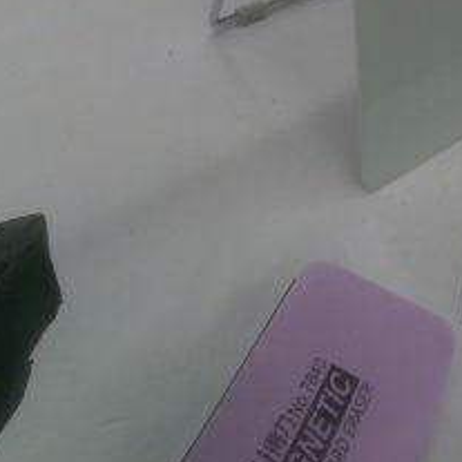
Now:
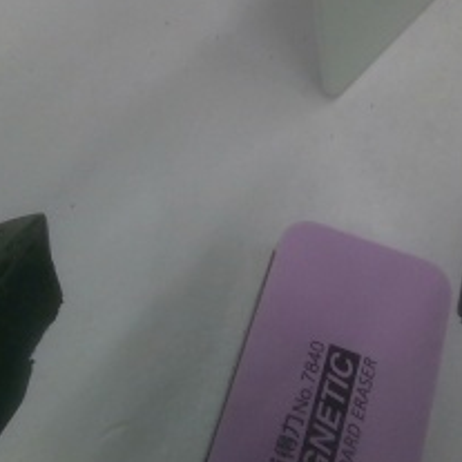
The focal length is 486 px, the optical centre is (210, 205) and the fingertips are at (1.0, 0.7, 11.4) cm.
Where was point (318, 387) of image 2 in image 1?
[314, 398]
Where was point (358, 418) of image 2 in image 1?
[348, 435]
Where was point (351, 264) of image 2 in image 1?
[362, 301]
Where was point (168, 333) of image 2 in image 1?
[184, 350]
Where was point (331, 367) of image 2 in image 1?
[330, 383]
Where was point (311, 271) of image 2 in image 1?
[324, 300]
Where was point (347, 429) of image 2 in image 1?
[336, 442]
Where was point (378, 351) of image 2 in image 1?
[376, 379]
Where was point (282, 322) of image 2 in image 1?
[290, 337]
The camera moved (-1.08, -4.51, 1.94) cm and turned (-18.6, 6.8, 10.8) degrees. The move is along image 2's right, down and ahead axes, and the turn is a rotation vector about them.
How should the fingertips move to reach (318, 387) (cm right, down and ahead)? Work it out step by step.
Same point in image 1: (314, 398)
Lens distortion: small
Corrected for the turn = (314, 398) rotated by (18.6, -6.8, -10.8) degrees = (267, 214)
Parallax in y = 214 − 387 = -173 px
Pixels from centre = 214 − 205 = 9 px
Depth = (focal length × move down − pixels from centre × move ahead) ÷ parallax = (486 × (-4.51) − 9 × 1.94) ÷ (-173) = (-2191.86 − 17.46) ÷ (-173) = -2209.32 ÷ (-173) = 12.8 cm
Right of the camera = (x − centre x) × depth ÷ focal length = (318 − 210) × 12.8 ÷ 486 = 2.8 cm
Down from the camera = (y − centre y) × depth ÷ focal length = (387 − 205) × 12.8 ÷ 486 = 4.8 cm
From the fingertips = (right, down, depth) − fingertips = (2.8, 4.8, 12.8) − (1.0, 0.7, 11.4) = (1.8, 4.1, 1.4) cm
If I closed now, would that point be between the fingertips? no
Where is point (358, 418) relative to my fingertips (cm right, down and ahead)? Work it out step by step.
Same point in image 1: (348, 435)
Lens distortion: small
Corrected for the turn = (348, 435) rotated by (18.6, -6.8, -10.8) degrees = (301, 239)
Parallax in y = 239 − 418 = -179 px
Pixels from centre = 239 − 205 = 34 px
Depth = (focal length × move down − pixels from centre × move ahead) ÷ parallax = (486 × (-4.51) − 34 × 1.94) ÷ (-179) = (-2191.86 − 65.96) ÷ (-179) = -2257.82 ÷ (-179) = 12.6 cm
Right of the camera = (x − centre x) × depth ÷ focal length = (358 − 210) × 12.6 ÷ 486 = 3.8 cm
Down from the camera = (y − centre y) × depth ÷ focal length = (418 − 205) × 12.6 ÷ 486 = 5.5 cm
From the fingertips = (right, down, depth) − fingertips = (3.8, 5.5, 12.6) − (1.0, 0.7, 11.4) = (2.8, 4.8, 1.2) cm
If I closed now, would that point be between the fingertips? no
